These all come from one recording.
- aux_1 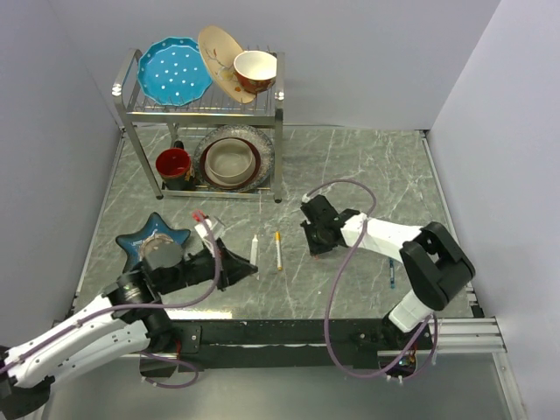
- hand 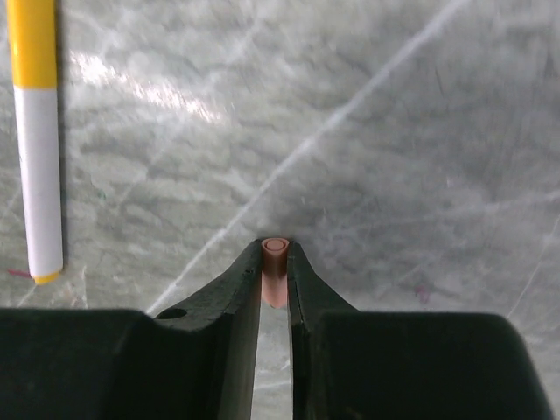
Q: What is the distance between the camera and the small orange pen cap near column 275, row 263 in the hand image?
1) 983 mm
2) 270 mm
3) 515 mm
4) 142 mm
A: 4
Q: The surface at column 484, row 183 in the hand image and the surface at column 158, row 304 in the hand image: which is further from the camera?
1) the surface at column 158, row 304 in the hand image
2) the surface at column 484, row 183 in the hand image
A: 1
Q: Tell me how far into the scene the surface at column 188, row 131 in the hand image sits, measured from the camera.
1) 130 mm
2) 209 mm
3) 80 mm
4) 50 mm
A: 1
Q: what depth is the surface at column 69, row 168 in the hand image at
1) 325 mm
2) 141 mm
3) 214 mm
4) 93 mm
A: 2
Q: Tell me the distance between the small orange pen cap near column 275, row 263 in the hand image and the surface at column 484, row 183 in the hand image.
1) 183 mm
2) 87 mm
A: 2
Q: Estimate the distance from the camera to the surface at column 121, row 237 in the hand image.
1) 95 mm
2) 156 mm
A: 2
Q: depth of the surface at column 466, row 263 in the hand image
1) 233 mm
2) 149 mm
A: 2
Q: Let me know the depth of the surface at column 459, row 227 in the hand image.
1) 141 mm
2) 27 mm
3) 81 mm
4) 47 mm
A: 1
